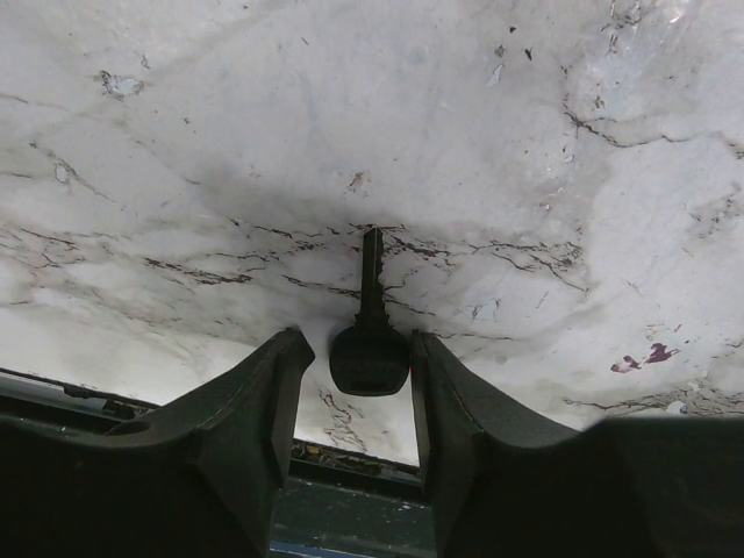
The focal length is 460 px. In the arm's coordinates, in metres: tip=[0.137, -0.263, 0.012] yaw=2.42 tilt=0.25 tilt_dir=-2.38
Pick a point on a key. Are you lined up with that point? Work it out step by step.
Key: at (370, 359)
Spot straight below the gripper: (355, 342)
Offset right in the image ≈ 0.005 m
Offset up in the image ≈ -0.002 m
Image right, in the arm's axes = (cos(yaw), sin(yaw)) = (cos(2.42), sin(2.42)) = (-0.751, 0.661)
Image up, in the arm's axes = (-sin(yaw), cos(yaw)) = (-0.661, -0.751)
Move = offset right × image right + offset up × image up = 0.005 × (-0.751, 0.661) + (-0.002) × (-0.661, -0.751) = (-0.002, 0.005) m
Goal = tip + move = (0.137, -0.263) + (-0.002, 0.005) = (0.135, -0.258) m
Distance to move = √((-0.002)² + 0.005²) = 0.005 m
Lined up (within 0.02 m)? 0.005 < 0.02, so yes
